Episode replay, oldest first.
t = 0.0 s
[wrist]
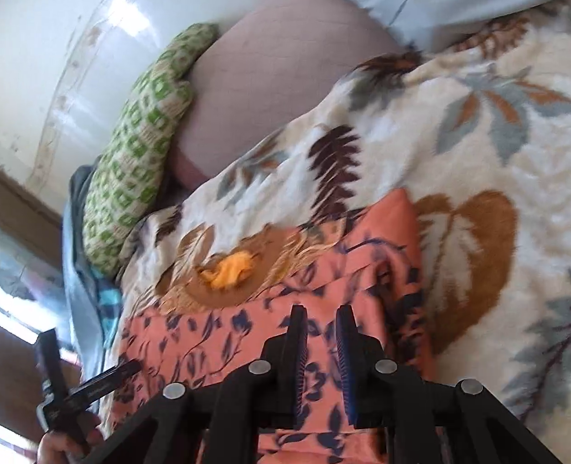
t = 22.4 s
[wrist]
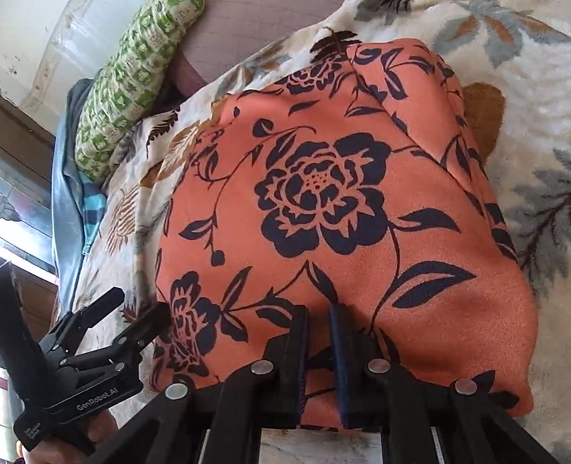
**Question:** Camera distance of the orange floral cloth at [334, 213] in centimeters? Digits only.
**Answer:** 13.0

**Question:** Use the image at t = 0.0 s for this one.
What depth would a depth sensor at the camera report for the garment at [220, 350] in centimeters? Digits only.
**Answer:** 24.2

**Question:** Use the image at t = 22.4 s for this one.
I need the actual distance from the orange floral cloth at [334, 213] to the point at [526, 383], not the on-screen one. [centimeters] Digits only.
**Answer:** 11.4

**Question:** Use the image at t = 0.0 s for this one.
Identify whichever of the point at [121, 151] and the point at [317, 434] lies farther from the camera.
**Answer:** point at [121, 151]

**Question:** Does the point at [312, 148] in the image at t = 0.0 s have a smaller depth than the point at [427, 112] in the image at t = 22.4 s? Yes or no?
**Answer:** no

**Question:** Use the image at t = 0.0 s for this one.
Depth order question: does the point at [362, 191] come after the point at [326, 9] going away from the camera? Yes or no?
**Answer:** no

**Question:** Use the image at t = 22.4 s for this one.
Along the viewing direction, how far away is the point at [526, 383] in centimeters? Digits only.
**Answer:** 6.3

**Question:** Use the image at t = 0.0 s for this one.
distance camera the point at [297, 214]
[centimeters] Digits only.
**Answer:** 30.2

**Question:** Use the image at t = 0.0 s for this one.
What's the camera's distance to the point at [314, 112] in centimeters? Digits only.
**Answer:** 36.8

